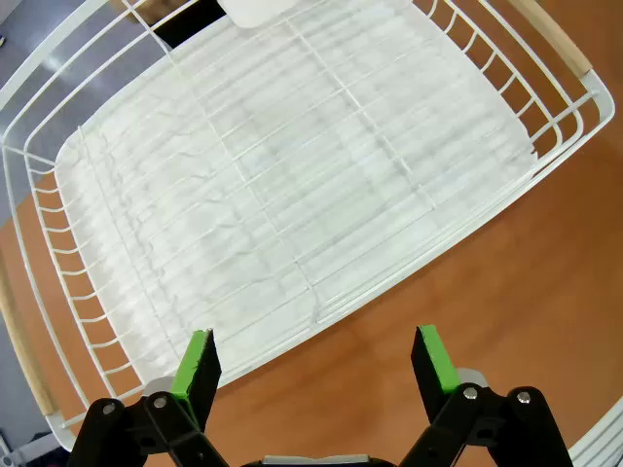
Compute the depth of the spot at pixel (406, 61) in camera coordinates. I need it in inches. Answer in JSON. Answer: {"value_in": 12.1}
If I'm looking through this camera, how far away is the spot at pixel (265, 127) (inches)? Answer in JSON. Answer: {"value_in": 12.5}
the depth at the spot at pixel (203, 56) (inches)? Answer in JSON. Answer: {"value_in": 13.3}
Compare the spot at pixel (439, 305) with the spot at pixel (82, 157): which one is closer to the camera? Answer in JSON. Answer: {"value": "spot at pixel (439, 305)"}
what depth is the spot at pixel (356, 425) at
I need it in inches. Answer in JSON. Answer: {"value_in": 10.9}
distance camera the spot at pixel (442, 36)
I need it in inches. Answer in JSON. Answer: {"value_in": 12.0}
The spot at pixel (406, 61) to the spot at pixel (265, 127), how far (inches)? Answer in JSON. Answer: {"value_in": 6.0}
